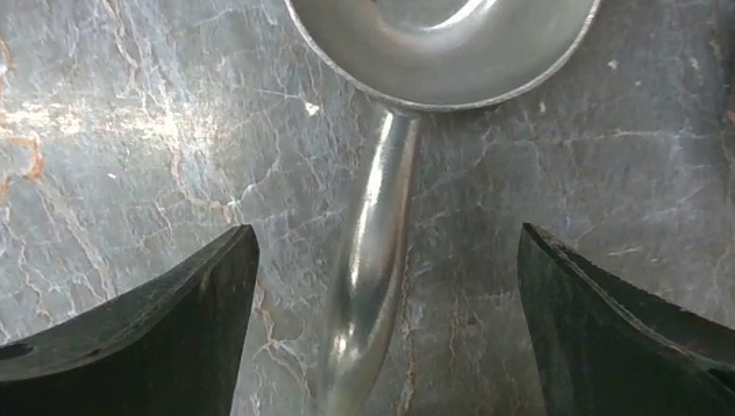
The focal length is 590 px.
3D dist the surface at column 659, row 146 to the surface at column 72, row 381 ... 185 mm
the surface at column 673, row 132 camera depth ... 190 mm
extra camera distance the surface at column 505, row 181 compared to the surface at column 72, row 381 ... 128 mm
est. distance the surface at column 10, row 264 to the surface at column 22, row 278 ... 6 mm
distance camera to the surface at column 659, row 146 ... 191 mm
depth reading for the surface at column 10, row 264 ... 198 mm
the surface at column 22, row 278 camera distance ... 199 mm
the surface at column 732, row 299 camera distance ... 212 mm
